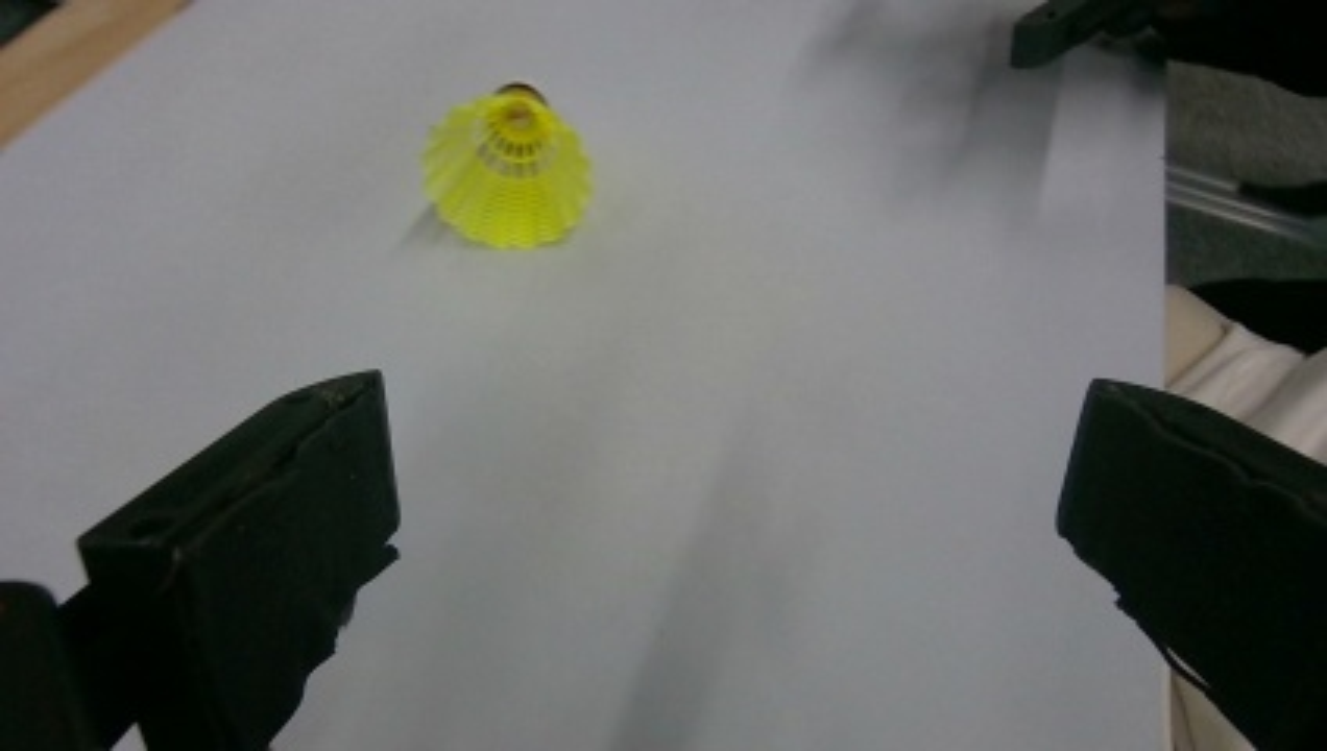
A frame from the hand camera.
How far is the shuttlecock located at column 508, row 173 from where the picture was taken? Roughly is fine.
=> 11 inches
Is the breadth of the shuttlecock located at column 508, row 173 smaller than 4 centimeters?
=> no
